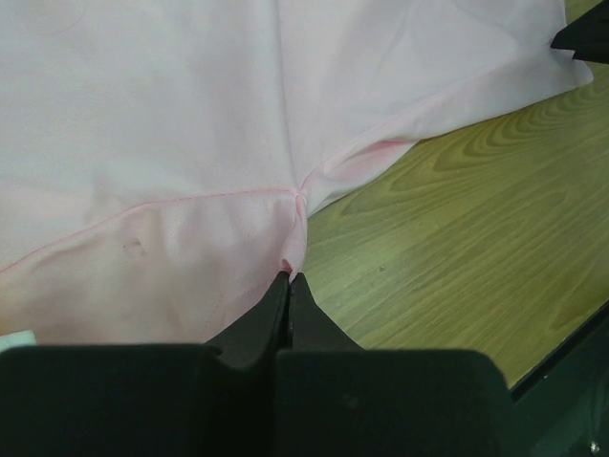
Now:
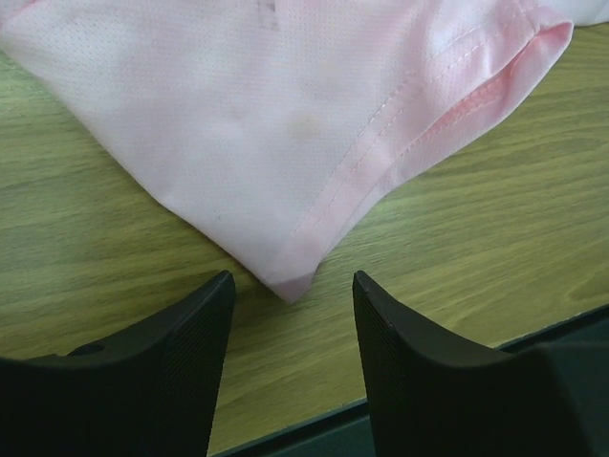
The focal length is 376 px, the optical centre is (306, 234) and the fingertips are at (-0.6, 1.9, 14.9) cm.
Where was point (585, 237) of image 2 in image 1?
[541, 284]
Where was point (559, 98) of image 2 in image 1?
[480, 208]
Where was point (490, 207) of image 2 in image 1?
[467, 291]
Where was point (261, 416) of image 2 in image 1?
out of view
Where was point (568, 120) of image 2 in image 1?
[492, 218]
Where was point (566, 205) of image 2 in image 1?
[517, 268]
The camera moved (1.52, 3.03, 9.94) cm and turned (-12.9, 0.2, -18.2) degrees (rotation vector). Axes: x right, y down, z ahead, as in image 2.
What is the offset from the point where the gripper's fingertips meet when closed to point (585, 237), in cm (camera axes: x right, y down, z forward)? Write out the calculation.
Same point in image 1: (541, 284)
Lens distortion: small
With the camera's turn undone = (541, 284) rotated by (12.9, -0.2, 18.2) degrees = (520, 269)
Parallax in x = 520 - 585 = -65 px
Pixels from centre = 520 - 306 = 214 px
Depth = (focal length * move right - pixels from centre * move ahead) / parallax = (376 * 1.52 - 214 * 9.94) / (-65) = (571.52 - 2127.16) / (-65) = -1555.64 / (-65) = 23.9 cm
Right of the camera: about 18.0 cm
Down from the camera: about 0.2 cm
From the fingertips = (right, down, depth) - fingertips = (18.0, 0.2, 23.9) - (-0.6, 1.9, 14.9) = (18.6, -1.7, 9.0) cm
Between the fingers? no
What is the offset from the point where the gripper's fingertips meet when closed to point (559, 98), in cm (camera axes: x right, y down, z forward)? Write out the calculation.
Same point in image 1: (480, 208)
Lens distortion: small
With the camera's turn undone = (480, 208) rotated by (12.9, -0.2, 18.2) degrees = (496, 180)
Parallax in y = 180 - 98 = 82 px
Pixels from centre = 180 - 234 = -54 px
Depth = (focal length * move down - pixels from centre * move ahead) / parallax = (376 * 3.03 - (-54) * 9.94) / 82 = (1139.28 - (-536.76)) / 82 = 1676.04 / 82 = 20.4 cm
Right of the camera: about 13.9 cm
Down from the camera: about -7.5 cm
From the fingertips = (right, down, depth) - fingertips = (13.9, -7.5, 20.4) - (-0.6, 1.9, 14.9) = (14.5, -9.4, 5.5) cm
Between the fingers? no
